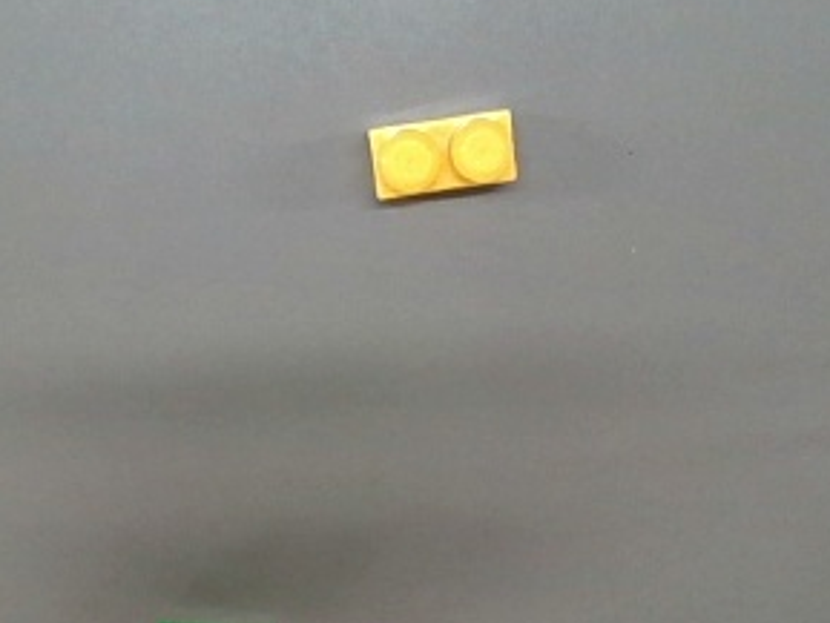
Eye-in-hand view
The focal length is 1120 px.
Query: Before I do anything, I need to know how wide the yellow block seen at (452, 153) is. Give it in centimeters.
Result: 3.1 cm
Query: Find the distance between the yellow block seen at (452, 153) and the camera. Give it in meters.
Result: 0.484 m
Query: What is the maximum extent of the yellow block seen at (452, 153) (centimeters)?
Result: 6.0 cm
